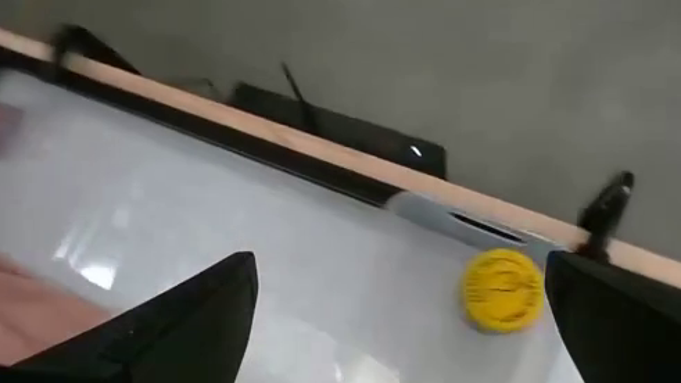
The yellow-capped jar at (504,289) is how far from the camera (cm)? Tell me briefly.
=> The depth is 26.2 centimetres.
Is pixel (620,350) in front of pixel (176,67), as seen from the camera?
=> yes
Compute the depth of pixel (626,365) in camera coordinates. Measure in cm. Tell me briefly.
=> I'd estimate 7.6 centimetres.
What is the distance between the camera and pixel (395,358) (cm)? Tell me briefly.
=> I'd say 37.0 centimetres.
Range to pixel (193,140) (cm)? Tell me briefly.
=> Its depth is about 49.2 centimetres.
